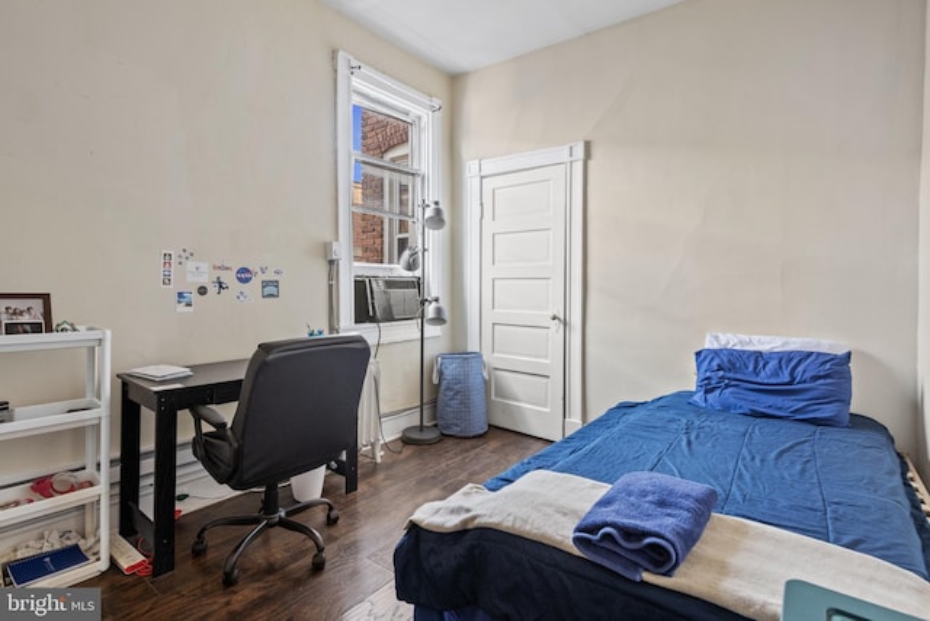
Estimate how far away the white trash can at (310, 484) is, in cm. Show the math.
Endpoints: (325, 465), (295, 500)
Real size ≈ 24.5 cm
Apparent size = √((325 − 295)² + (500 − 465)²) = 46 px
Focal length ≈ 480 px
Depth = focal length × real size ÷ apparent size = 480 × 24.5 ÷ 46 = 255.7 cm
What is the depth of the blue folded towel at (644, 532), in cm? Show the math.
Endpoints: (666, 474), (617, 573)
Real size ≈ 25.7 cm
Apparent size = √((666 − 617)² + (573 − 474)²) = 110 px
Depth = focal length × real size ÷ apparent size = 480 × 25.7 ÷ 110 = 112.1 cm
